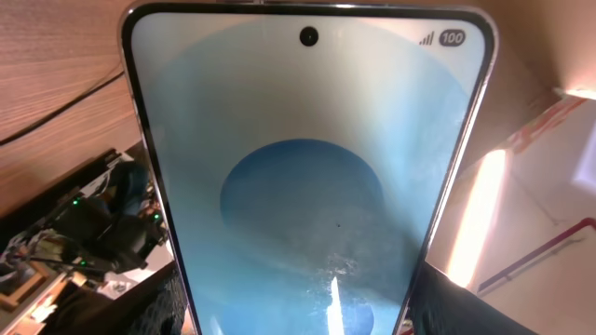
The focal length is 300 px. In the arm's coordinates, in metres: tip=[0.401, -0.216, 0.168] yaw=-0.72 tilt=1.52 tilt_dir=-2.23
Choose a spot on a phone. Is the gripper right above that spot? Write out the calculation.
Phone: at (307, 101)
Where the gripper would land: above the picture
Gap right in the picture ≈ 0.044 m
Gap up in the picture ≈ 0.012 m, after correcting for the viewing angle (in raw pixels, the point is below the landing spot)
Picture right, in the arm's axes = (cos(yaw), sin(yaw)) = (cos(-0.72), sin(-0.72)) = (0.752, -0.659)
Picture up, in the arm's axes = (-sin(yaw), cos(yaw)) = (0.659, 0.752)
Move = gap right · picture right + gap up · picture up = 0.044 · (0.752, -0.659) + 0.012 · (0.659, 0.752) = (0.041, -0.020) m
New position = tip + move = (0.401, -0.216) + (0.041, -0.020) = (0.442, -0.236) m
Length of the move = √(0.041² + (-0.020)²) = 0.046 m
Lined up (within 0.02 m)? 0.046 ≥ 0.02, so no
